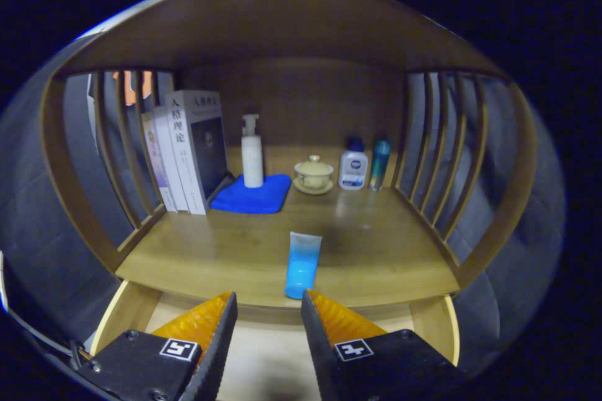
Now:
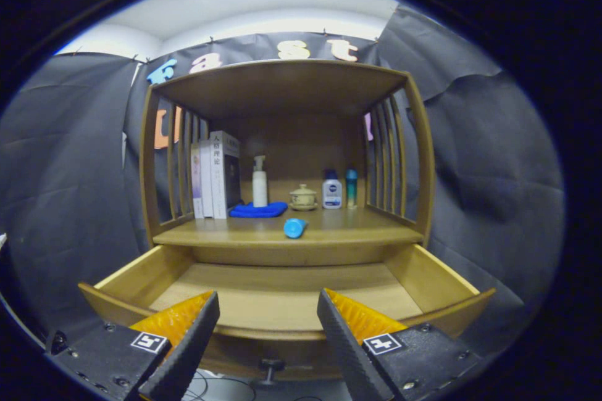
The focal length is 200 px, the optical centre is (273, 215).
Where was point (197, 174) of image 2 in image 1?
[157, 156]
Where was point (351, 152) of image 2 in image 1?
[386, 114]
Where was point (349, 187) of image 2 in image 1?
[376, 163]
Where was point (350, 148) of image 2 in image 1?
[384, 109]
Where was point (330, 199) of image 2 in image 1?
[349, 178]
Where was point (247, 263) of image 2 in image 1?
hidden
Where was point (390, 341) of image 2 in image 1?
on the gripper
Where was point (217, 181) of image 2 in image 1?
[186, 166]
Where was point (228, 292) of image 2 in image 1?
hidden
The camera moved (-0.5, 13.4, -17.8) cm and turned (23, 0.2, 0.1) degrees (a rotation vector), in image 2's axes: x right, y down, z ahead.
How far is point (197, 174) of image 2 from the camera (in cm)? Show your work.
Same point in image 1: (157, 156)
Lens distortion: too large to triangulate
Estimated depth ≈ 50.5 cm
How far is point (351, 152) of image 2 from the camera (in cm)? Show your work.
Same point in image 1: (386, 114)
Lens distortion: too large to triangulate
Estimated depth ≈ 59.0 cm
